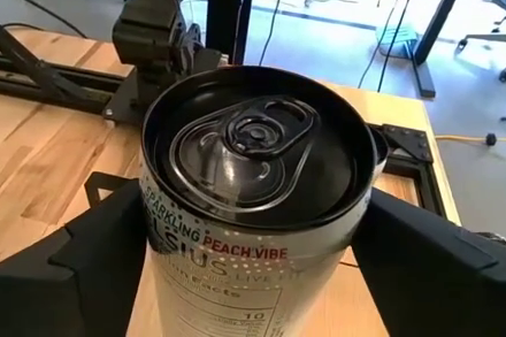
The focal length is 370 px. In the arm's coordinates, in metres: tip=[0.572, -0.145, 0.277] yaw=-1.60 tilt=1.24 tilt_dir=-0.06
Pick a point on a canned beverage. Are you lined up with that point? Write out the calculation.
Canned beverage: at (261, 156)
Going straight down, the gripper lands at: (257, 193)
Error right in the picture ≈ -0.003 m
Error up in the picture ≈ -0.009 m (as if seen from straight overhead; perspective puts the point's pixel above the landing spot)
Picture right, in the arm's axes = (cos(yaw), sin(yaw)) = (cos(-1.60), sin(-1.60)) = (-0.029, -1.000)
Picture up, in the arm's axes = (-sin(yaw), cos(yaw)) = (1.000, -0.029)
Move = error right × picture right + error up × picture up = -0.003 × (-0.029, -1.000) + (-0.009) × (1.000, -0.029) = (-0.009, 0.003) m
Goal = tip + move = (0.572, -0.145) + (-0.009, 0.003) = (0.563, -0.142) m
Distance to move = √((-0.009)² + 0.003²) = 0.009 m
Lined up (within 0.02 m)? 0.009 < 0.02, so yes
